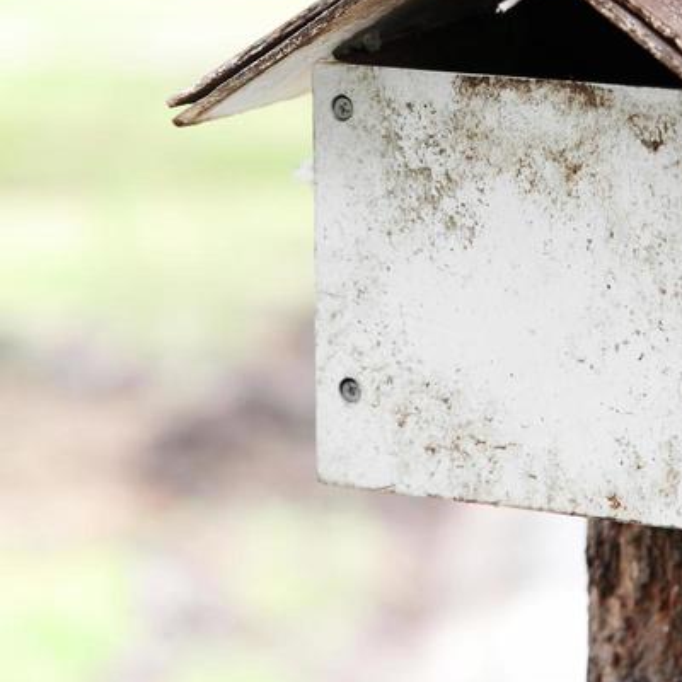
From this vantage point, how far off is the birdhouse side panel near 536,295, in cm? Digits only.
99.8

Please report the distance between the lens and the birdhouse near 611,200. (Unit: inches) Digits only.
38.6

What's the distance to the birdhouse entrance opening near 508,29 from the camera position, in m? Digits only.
1.104

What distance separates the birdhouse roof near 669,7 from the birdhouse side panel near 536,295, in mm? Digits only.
106

